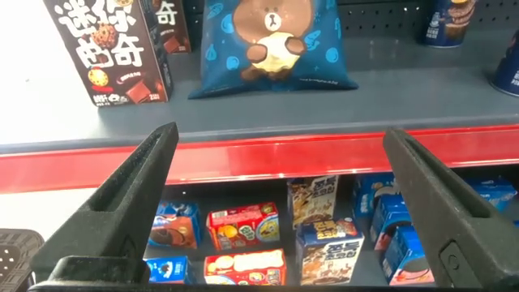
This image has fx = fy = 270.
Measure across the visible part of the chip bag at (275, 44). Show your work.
Real span: about 16.0 cm
Endpoints: (201, 49), (341, 41)
Span in pixels = sqrt((341 - 201)^2 + (49 - 41)^2) = 140 px
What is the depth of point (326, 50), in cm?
28.8
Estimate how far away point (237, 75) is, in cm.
29.6
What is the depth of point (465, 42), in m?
0.46
